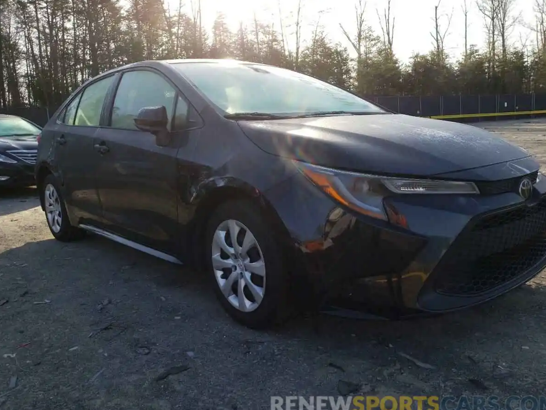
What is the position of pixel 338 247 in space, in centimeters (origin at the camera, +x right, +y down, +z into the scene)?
(30, 19, 241)

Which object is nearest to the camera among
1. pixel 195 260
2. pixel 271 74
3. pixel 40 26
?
pixel 195 260

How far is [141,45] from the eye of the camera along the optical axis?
30.2 metres

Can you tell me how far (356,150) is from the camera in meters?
2.52

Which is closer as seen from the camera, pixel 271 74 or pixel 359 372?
pixel 359 372

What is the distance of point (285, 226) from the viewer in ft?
8.45

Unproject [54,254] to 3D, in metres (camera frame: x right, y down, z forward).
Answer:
(-1.99, 0.45, 4.80)

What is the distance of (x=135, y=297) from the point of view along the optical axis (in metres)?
3.63

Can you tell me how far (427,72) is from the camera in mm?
41193

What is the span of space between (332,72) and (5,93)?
22.6 metres

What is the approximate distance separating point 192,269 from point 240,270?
1.96 ft

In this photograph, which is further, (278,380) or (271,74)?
(271,74)

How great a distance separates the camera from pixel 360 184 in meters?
2.40

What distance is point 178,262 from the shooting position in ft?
11.2

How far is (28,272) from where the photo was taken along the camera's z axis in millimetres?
4308

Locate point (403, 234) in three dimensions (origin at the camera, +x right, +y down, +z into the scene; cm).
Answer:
(58, 13, 231)

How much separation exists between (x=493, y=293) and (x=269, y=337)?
1180 millimetres

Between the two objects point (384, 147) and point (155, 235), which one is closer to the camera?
point (384, 147)

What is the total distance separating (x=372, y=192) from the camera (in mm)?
2384

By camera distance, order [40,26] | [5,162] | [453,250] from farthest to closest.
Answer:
1. [40,26]
2. [5,162]
3. [453,250]

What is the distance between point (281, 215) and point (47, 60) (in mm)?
35814

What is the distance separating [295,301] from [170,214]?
3.61 feet

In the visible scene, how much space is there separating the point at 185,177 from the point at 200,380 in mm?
1233
